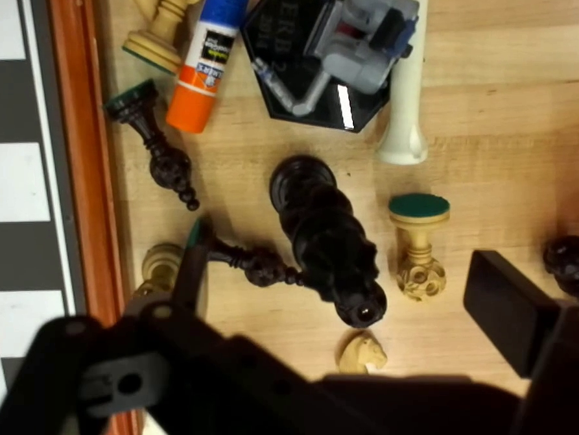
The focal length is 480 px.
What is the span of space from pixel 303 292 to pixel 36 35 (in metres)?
0.190

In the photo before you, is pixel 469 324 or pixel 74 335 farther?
pixel 469 324

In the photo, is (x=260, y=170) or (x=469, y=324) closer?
(x=260, y=170)

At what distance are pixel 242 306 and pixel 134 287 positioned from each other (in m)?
0.063

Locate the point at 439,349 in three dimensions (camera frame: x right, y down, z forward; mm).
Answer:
(90, 80, 298)

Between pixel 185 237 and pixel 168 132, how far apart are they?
59 millimetres

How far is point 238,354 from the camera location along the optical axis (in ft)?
0.302

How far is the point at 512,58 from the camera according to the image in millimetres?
251

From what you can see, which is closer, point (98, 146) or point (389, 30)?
point (389, 30)

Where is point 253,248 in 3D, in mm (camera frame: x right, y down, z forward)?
(-21, 17, 267)

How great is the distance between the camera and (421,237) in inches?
9.95

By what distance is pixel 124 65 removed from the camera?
23.3 centimetres

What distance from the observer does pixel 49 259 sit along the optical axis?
0.785ft

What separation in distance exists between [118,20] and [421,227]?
7.12 inches

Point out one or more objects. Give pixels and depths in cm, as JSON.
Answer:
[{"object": "table", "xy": [518, 128], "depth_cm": 26.2}]

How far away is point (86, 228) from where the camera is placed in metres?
0.239

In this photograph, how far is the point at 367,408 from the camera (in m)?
0.084

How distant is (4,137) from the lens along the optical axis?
220 millimetres
